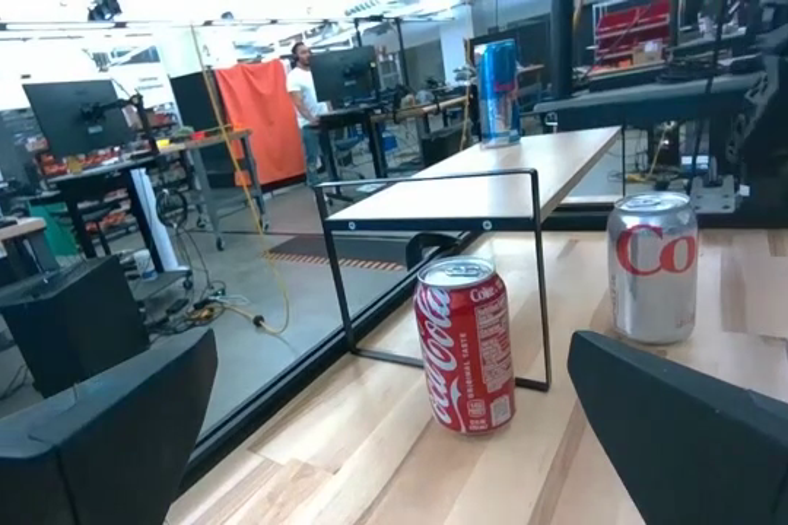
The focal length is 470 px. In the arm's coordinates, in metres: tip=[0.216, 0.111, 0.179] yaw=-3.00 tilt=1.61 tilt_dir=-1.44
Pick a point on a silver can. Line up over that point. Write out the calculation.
Silver can: pixel (654, 266)
Where the gripper would land: below the picture
Gap right in the picture ≈ 0.217 m
Gap up in the picture ≈ 0.263 m
Picture right, in the arm's axes = (cos(yaw), sin(yaw)) = (cos(-3.00), sin(-3.00)) = (-0.990, -0.141)
Picture up, in the arm's axes = (-sin(yaw), cos(yaw)) = (0.141, -0.990)
Move = gap right × picture right + gap up × picture up = 0.217 × (-0.990, -0.141) + 0.263 × (0.141, -0.990) = (-0.178, -0.291) m
New position = tip + move = (0.216, 0.111) + (-0.178, -0.291) = (0.038, -0.180) m
Length of the move = √((-0.178)² + (-0.291)²) = 0.341 m
Lined up to begin with (within 0.02 m)? 0.341 ≥ 0.02, so no
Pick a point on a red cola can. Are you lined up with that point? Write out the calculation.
Red cola can: pixel (467, 346)
Where the gripper would land: below the picture
Gap right in the picture ≈ 0.048 m
Gap up in the picture ≈ 0.187 m
Picture right, in the arm's axes = (cos(yaw), sin(yaw)) = (cos(-3.00), sin(-3.00)) = (-0.990, -0.141)
Picture up, in the arm's axes = (-sin(yaw), cos(yaw)) = (0.141, -0.990)
Move = gap right × picture right + gap up × picture up = 0.048 × (-0.990, -0.141) + 0.187 × (0.141, -0.990) = (-0.021, -0.192) m
New position = tip + move = (0.216, 0.111) + (-0.021, -0.192) = (0.195, -0.081) m
Length of the move = √((-0.021)² + (-0.192)²) = 0.193 m
Lined up (within 0.02 m)? 0.193 ≥ 0.02, so no
